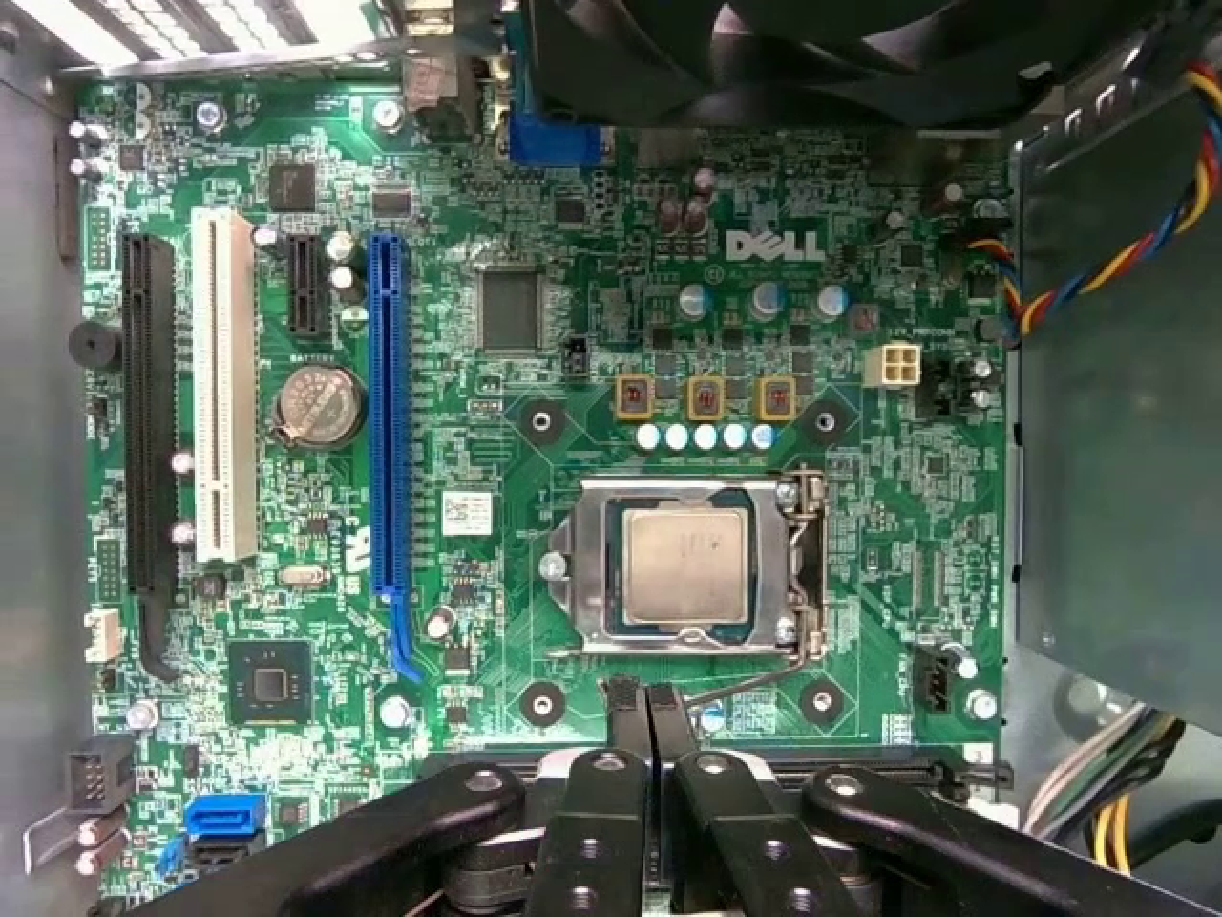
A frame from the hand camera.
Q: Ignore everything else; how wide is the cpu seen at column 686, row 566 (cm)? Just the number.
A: 3.3
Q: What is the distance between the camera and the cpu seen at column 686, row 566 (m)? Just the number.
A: 0.195
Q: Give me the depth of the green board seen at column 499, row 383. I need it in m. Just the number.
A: 0.199
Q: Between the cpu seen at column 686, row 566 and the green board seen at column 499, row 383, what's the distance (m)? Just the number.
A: 0.068
